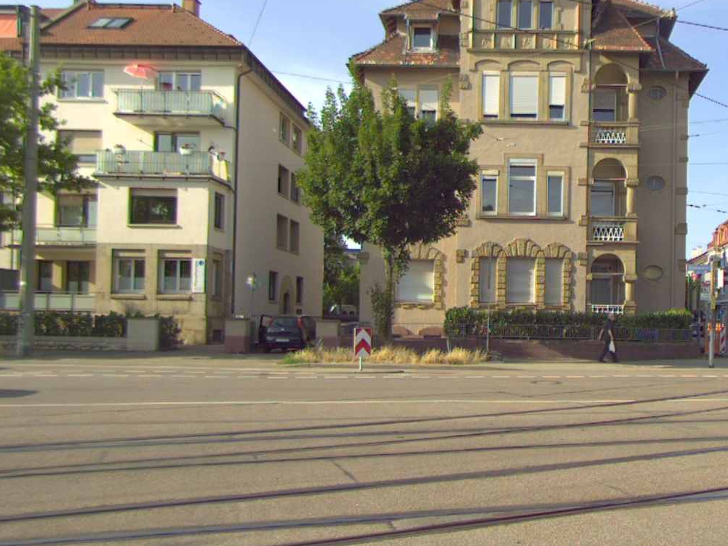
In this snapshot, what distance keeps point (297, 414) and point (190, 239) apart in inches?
935

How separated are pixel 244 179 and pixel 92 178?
6532 millimetres

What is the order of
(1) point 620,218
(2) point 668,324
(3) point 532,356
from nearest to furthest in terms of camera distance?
(3) point 532,356
(2) point 668,324
(1) point 620,218

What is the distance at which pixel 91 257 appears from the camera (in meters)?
35.7

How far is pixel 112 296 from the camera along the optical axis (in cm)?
3327

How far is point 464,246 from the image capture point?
99.6 ft

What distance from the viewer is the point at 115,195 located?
110 feet

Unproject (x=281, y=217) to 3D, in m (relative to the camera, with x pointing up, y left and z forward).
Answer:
(3.04, 4.53, 42.92)

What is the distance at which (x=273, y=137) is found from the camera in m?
41.0

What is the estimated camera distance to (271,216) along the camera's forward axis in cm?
4075

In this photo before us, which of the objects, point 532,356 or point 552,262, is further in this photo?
point 552,262

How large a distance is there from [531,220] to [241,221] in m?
14.4

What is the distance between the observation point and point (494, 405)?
1098cm

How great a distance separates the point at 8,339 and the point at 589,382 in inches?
923

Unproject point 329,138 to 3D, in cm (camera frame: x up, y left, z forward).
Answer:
(397, 97, 2279)

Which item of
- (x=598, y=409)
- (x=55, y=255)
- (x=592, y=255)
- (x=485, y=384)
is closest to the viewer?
(x=598, y=409)

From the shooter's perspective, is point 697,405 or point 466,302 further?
point 466,302

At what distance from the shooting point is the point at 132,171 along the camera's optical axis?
3328cm

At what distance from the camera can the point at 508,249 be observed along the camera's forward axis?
1183 inches

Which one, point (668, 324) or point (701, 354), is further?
point (668, 324)

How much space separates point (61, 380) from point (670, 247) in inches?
1002

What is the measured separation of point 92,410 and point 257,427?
2.75 m

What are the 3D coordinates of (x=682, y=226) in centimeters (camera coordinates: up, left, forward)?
(206, -1424, 3041)
